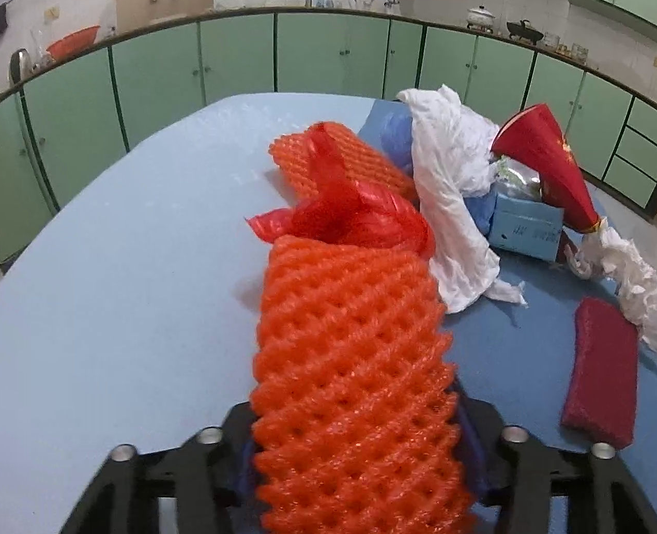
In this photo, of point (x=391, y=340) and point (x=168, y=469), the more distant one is point (x=391, y=340).
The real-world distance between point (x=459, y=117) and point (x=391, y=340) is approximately 17.1 centimetres.
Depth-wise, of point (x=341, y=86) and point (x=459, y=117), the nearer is point (x=459, y=117).
